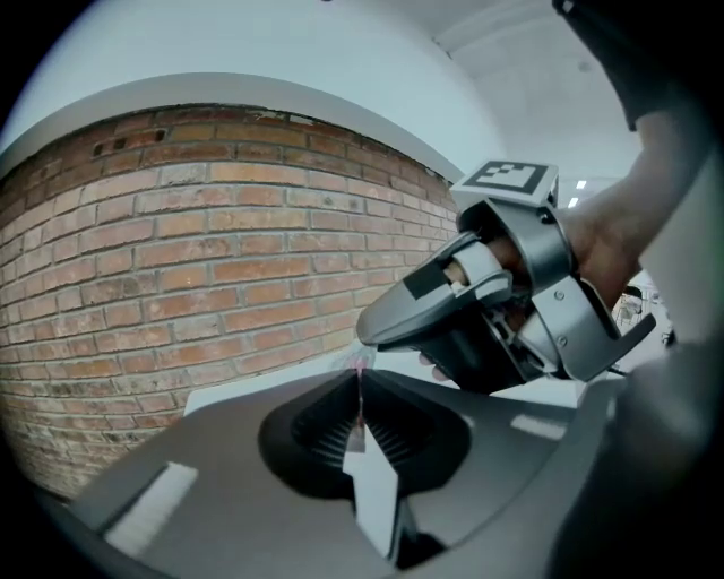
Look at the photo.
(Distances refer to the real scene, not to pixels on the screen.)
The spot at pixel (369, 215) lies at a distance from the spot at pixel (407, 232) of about 19.4 cm.
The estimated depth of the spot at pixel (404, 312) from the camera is 11.4 cm.
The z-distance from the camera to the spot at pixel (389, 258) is 59.1 cm.
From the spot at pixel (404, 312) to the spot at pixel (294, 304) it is 36.5 cm.
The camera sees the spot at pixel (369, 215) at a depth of 51.9 cm.
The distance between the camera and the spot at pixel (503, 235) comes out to 10.0 cm.
